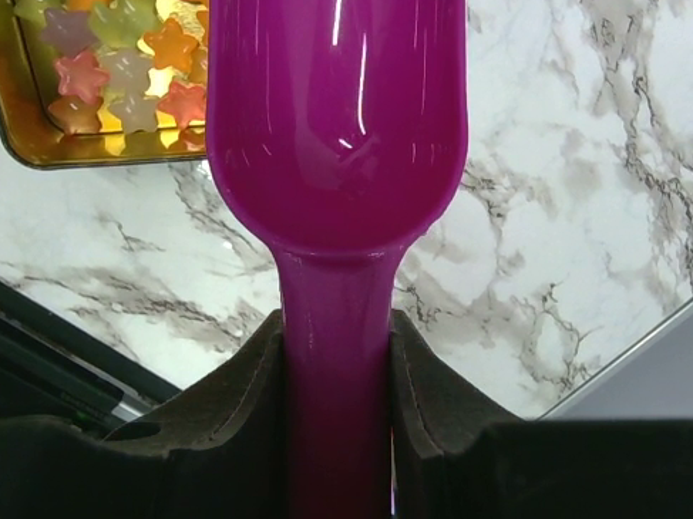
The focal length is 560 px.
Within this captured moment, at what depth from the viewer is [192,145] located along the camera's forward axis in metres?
0.22

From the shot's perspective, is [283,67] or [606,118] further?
[606,118]

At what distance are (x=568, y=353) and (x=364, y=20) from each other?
330mm

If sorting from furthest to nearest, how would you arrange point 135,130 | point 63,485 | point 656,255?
1. point 656,255
2. point 135,130
3. point 63,485

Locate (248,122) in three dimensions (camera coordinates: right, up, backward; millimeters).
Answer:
(-18, 25, -101)

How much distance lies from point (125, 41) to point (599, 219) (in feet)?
0.89

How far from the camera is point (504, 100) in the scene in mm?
284

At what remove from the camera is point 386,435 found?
11.5 cm

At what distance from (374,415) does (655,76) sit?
0.892 ft

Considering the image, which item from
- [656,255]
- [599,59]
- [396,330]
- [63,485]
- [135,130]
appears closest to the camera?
[63,485]

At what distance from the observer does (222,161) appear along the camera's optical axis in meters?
0.10

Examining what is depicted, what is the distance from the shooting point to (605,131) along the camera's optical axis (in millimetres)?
301

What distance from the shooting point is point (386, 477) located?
0.376 feet

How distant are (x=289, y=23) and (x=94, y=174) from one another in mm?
203

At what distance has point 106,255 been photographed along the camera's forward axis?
0.29 m

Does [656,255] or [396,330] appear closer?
[396,330]

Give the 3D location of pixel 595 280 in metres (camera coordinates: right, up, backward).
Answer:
(0.158, -0.014, -0.349)

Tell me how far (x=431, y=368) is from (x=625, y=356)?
1.116ft

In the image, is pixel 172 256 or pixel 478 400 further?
pixel 172 256

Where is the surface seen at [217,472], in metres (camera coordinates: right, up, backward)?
(-0.015, -0.025, -0.066)

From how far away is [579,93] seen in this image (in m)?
0.29

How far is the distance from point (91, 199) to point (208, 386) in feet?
0.69

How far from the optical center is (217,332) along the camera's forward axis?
321 millimetres
